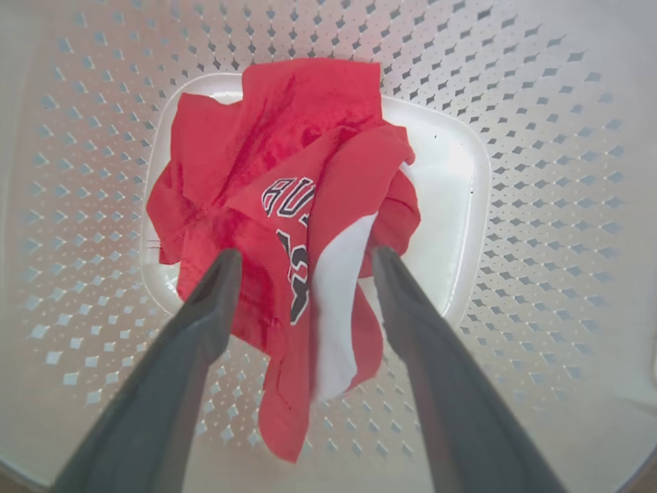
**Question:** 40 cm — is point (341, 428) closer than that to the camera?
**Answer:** Yep

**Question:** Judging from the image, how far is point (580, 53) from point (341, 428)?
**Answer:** 22.4 cm

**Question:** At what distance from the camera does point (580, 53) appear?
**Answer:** 15.9 cm

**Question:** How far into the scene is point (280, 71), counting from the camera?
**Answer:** 20.5 cm

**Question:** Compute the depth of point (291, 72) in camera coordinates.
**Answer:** 20.5 cm

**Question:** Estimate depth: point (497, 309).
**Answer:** 24.7 cm

